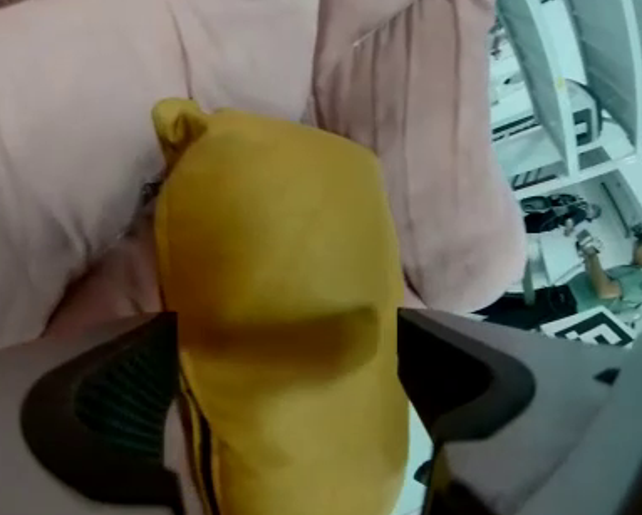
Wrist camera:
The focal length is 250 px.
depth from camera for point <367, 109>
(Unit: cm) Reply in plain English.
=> Point <367, 109> has a depth from the camera of 21.2 cm.
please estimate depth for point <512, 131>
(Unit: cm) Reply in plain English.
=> Looking through the camera, point <512, 131> is about 145.2 cm away.
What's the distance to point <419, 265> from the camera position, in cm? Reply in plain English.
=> From the lens, point <419, 265> is about 30.6 cm away.
